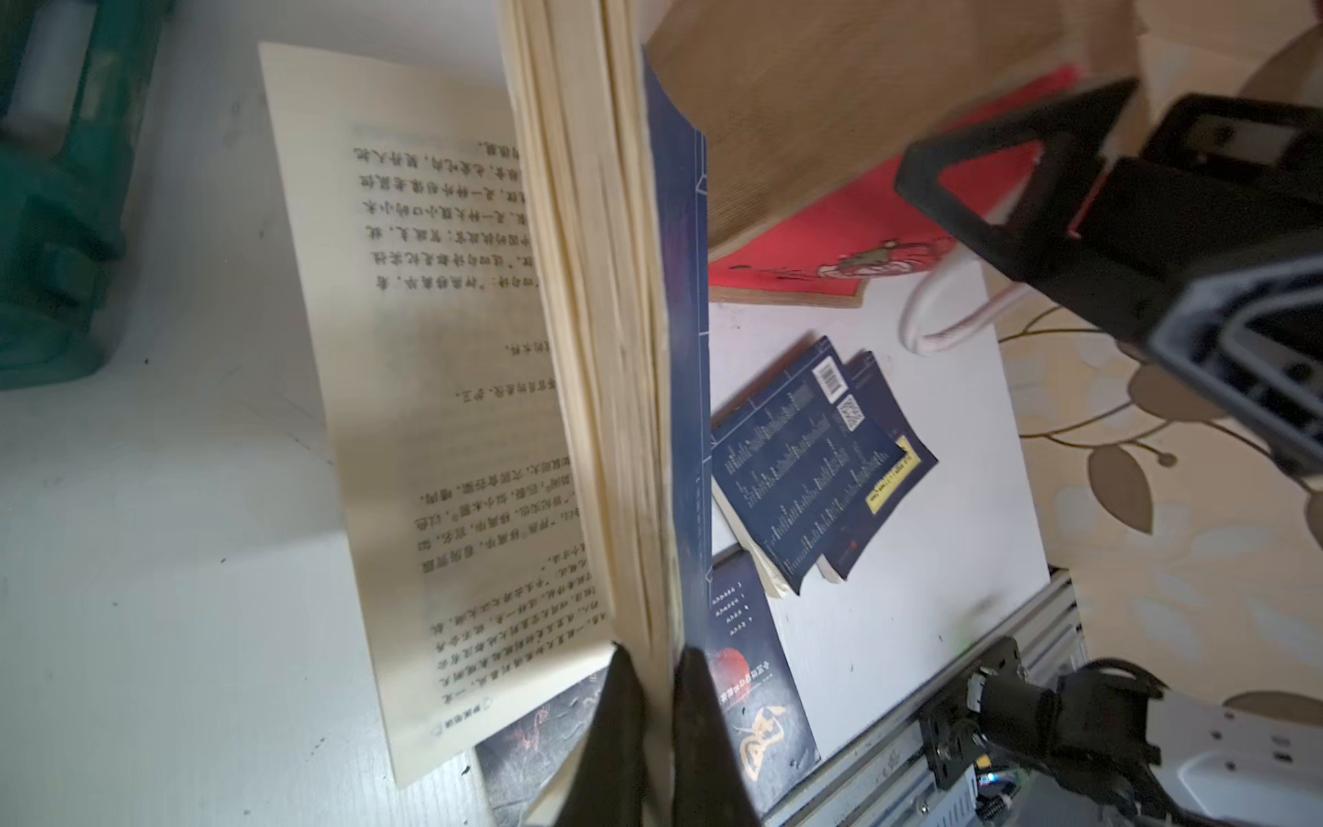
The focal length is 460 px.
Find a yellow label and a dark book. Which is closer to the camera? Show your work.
Yellow label: pixel (889, 484), depth ≈ 43.4 cm
Dark book: pixel (801, 455), depth ≈ 38.3 cm
Depths: 38.3 < 43.4
Closer: dark book
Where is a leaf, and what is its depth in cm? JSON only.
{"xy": [1118, 480], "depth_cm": 60.6}
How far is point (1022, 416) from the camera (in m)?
0.689
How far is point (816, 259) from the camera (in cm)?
32.0
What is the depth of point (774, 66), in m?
0.268
